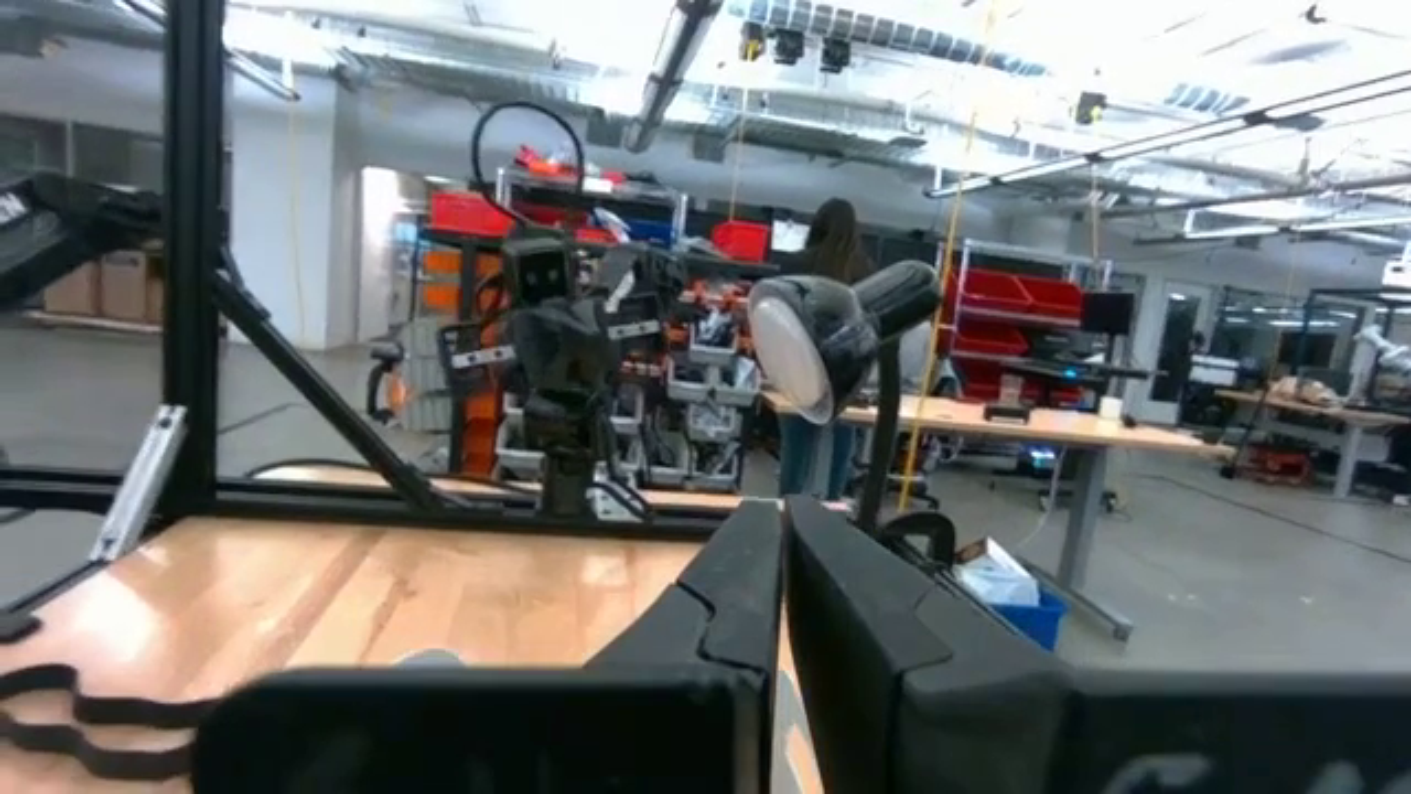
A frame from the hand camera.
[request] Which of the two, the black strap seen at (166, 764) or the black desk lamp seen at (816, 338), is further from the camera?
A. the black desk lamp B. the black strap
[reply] A.
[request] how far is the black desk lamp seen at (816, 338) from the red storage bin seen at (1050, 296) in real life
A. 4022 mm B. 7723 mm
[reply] A.
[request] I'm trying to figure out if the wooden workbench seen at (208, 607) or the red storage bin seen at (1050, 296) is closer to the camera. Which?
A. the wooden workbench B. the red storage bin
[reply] A.
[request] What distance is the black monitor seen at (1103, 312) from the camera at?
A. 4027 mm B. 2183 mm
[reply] A.
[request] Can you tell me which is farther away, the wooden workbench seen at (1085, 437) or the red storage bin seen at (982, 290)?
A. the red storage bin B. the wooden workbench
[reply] A.
